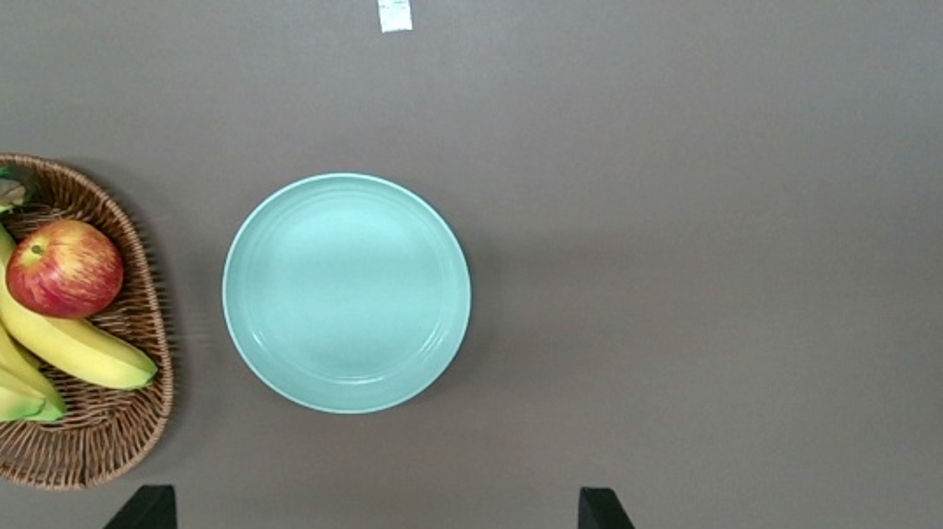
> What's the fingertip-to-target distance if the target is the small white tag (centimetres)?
43.2
